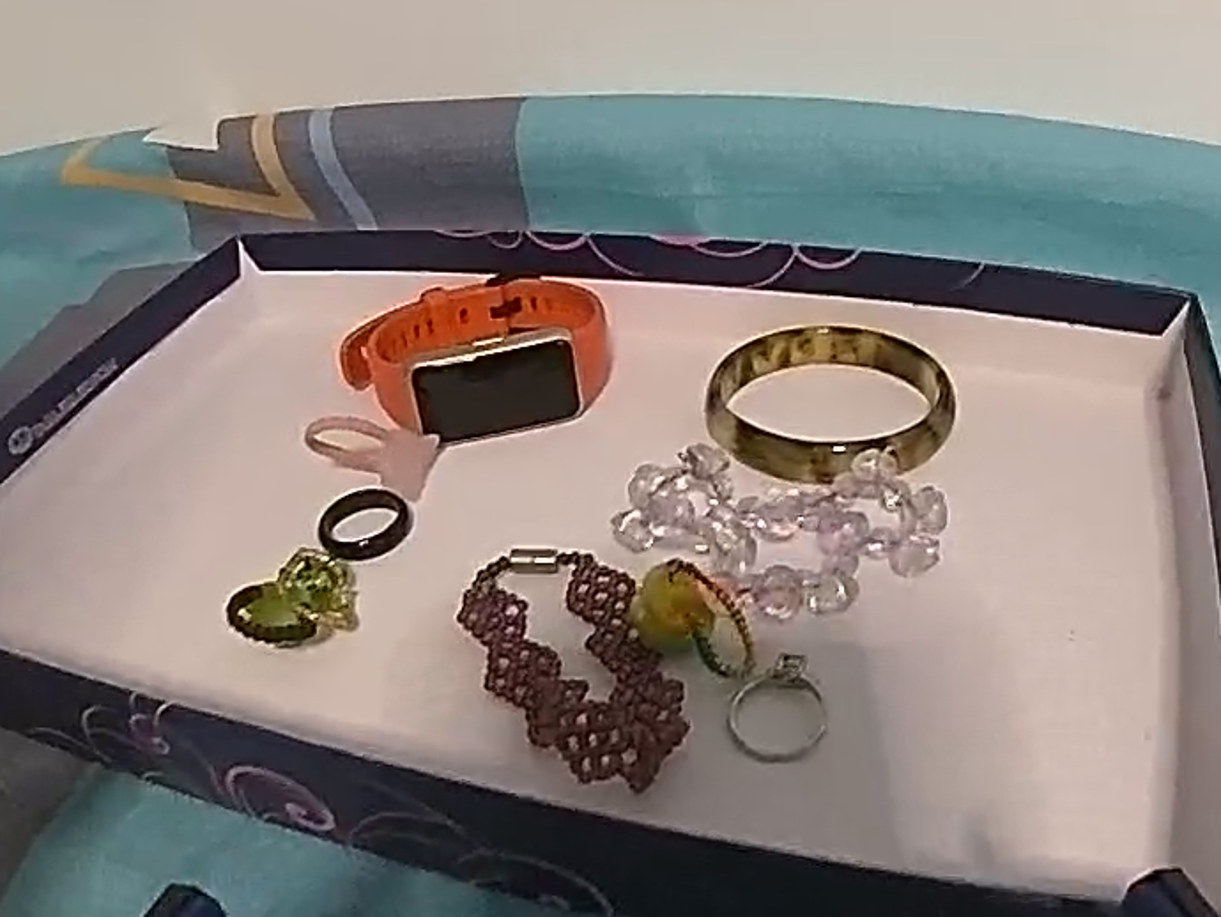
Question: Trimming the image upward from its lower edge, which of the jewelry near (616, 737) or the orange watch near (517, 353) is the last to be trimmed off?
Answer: the orange watch

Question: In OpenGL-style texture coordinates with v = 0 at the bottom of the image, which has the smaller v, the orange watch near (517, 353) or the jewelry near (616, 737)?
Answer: the jewelry

